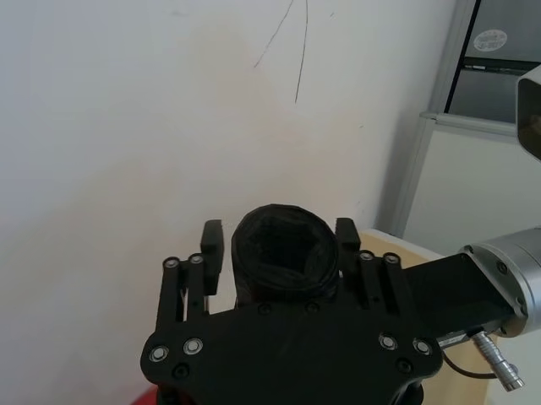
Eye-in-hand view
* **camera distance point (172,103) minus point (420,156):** -60 centimetres
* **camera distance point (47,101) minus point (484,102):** -73 centimetres
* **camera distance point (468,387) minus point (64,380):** 17 centimetres
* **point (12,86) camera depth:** 17 centimetres
